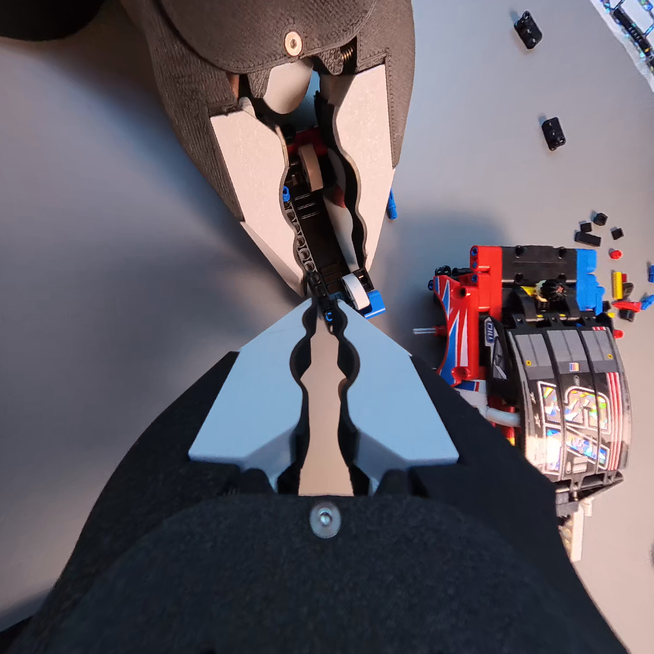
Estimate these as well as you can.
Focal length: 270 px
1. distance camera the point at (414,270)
8.0 inches
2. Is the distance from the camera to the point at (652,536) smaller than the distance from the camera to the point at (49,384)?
Nope
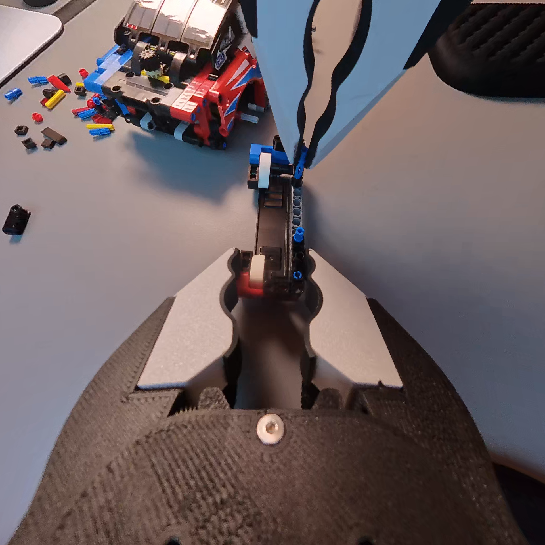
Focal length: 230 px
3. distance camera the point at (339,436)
1.9 inches
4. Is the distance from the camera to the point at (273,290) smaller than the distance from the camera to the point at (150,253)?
Yep
